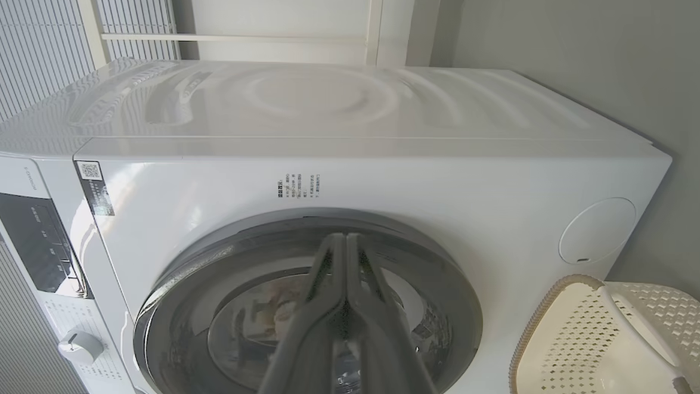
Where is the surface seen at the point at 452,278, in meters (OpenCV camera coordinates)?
(0.131, 0.106, 0.482)

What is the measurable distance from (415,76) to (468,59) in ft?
1.400

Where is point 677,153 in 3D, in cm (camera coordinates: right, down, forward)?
(42.9, -5.8, 49.2)

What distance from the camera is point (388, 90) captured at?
2.175 ft

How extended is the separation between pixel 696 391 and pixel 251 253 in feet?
1.530

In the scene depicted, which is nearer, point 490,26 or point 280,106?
point 280,106

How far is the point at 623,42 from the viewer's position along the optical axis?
1.914 feet

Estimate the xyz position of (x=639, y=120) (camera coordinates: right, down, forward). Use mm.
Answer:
(421, -111, 553)

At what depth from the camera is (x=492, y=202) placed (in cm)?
47.2

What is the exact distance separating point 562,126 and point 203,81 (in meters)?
0.569

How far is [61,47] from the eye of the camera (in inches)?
52.88

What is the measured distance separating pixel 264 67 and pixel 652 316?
2.354 feet

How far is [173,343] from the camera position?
49.2cm

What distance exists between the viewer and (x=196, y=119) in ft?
1.540

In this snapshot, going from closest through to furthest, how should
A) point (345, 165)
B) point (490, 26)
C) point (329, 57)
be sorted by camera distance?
point (345, 165)
point (490, 26)
point (329, 57)

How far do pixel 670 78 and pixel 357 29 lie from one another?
3.466 feet

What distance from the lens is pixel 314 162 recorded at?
409 millimetres

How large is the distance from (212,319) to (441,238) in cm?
33.9

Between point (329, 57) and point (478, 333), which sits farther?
point (329, 57)

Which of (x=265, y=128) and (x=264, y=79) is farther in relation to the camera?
(x=264, y=79)

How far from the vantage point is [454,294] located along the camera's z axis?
495 mm

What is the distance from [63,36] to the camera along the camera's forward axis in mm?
1328

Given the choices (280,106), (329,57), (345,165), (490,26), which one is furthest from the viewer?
(329,57)
